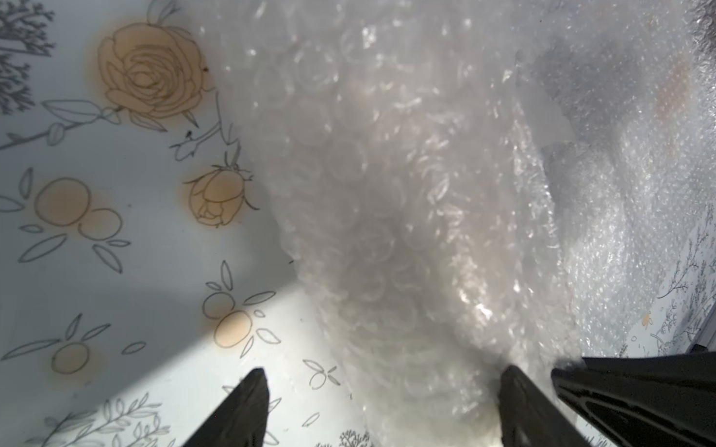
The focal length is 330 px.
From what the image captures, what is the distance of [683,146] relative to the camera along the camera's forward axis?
0.287 m

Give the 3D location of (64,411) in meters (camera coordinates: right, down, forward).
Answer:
(-0.084, 0.050, 0.104)

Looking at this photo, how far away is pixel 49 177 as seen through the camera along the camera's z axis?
3.70 inches

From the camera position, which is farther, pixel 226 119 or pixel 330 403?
pixel 330 403

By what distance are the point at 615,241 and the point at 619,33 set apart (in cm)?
14.5

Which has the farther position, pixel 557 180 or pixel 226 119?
pixel 557 180

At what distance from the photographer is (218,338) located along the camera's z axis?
12.0cm

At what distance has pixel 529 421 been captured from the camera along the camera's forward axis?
7.8 cm

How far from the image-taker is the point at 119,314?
0.348 feet

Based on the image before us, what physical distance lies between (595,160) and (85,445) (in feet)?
0.957

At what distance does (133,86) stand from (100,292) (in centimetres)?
5.8

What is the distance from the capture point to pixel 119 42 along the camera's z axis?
3.77 inches

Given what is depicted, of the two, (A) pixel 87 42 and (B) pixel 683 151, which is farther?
(B) pixel 683 151

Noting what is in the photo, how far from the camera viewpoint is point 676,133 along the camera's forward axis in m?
0.277

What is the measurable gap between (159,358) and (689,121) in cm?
44.0

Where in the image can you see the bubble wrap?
(387, 209)

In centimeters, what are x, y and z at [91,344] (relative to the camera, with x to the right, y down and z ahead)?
(-7.8, 3.3, 10.4)

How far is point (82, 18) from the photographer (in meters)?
0.091
